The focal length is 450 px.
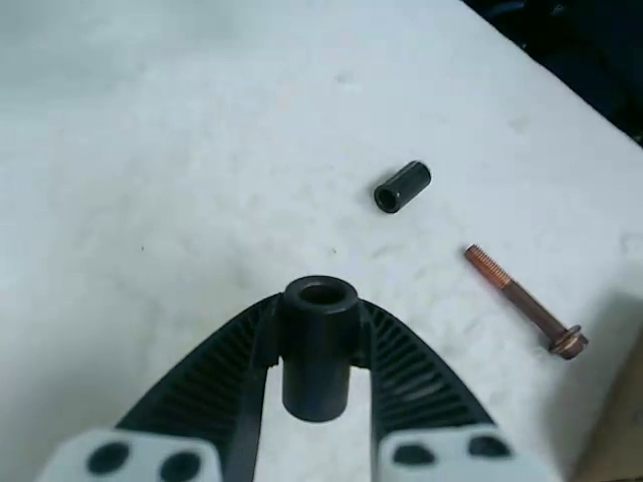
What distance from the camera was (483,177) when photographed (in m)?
0.300

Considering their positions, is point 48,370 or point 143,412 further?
point 48,370

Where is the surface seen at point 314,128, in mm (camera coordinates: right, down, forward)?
(-10, -69, 274)

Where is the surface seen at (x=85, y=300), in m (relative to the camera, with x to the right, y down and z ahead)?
(-0.096, 0.023, 0.179)

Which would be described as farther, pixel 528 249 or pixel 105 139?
pixel 528 249

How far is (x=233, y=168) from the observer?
23.7 cm

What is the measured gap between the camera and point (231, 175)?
235 millimetres

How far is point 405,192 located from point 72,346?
173 millimetres

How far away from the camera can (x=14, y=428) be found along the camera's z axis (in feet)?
0.490

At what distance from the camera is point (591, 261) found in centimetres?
28.9

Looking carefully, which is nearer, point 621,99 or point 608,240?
point 608,240

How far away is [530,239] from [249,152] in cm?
17.8

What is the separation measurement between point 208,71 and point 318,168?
0.089 metres

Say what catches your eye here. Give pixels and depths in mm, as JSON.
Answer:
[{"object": "black sleeve", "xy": [319, 351], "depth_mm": 121}]

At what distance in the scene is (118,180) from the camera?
0.212m

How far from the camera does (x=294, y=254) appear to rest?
221 millimetres

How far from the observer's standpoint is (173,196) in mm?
217

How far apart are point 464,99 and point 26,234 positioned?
294 millimetres
